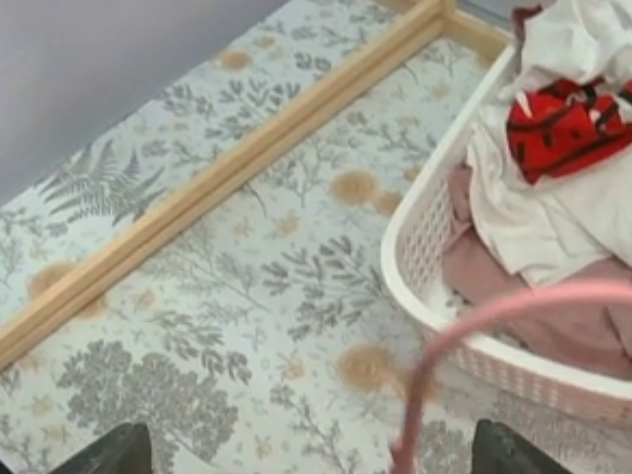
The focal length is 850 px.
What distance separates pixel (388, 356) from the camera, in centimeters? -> Around 62.0 centimeters
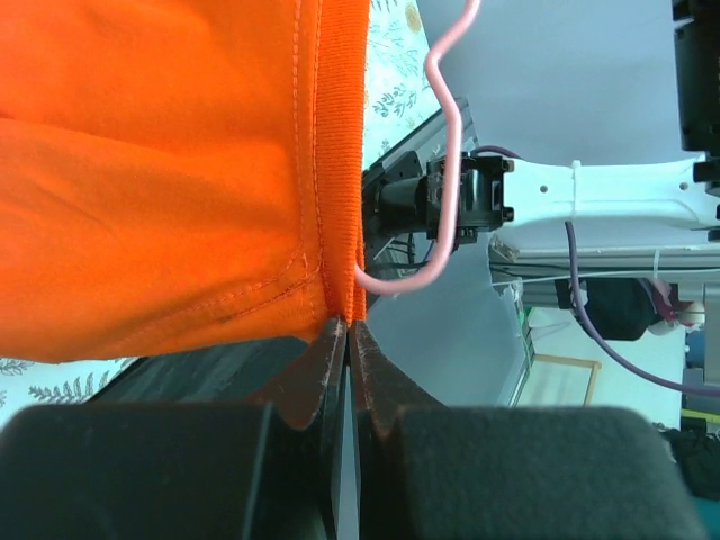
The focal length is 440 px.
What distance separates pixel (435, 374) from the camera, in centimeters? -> Around 62.9 centimeters
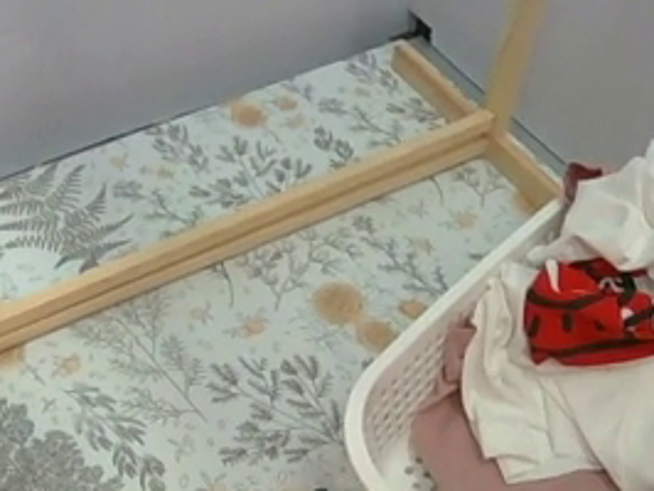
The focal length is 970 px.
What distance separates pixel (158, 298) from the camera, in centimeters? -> Around 70.7 centimeters
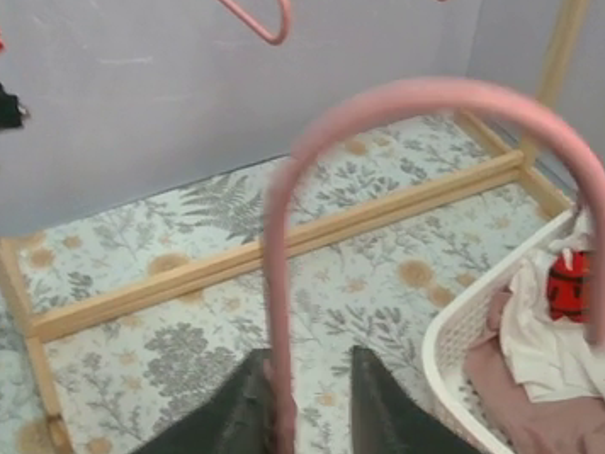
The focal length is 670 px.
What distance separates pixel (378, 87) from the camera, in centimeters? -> Around 93.1 centimeters
